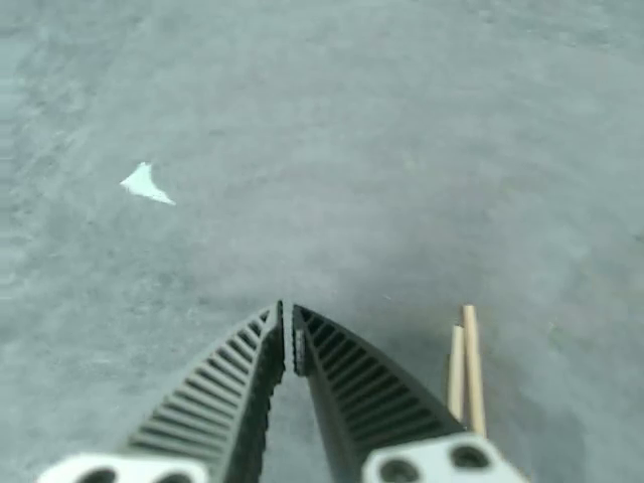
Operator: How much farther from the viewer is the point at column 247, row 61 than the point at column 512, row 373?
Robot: Estimated 2.0in.
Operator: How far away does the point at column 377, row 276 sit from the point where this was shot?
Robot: Depth: 9.8in.
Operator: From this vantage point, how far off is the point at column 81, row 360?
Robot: I'd say 8.5in.
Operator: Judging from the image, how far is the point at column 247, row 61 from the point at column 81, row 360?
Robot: 7.8in
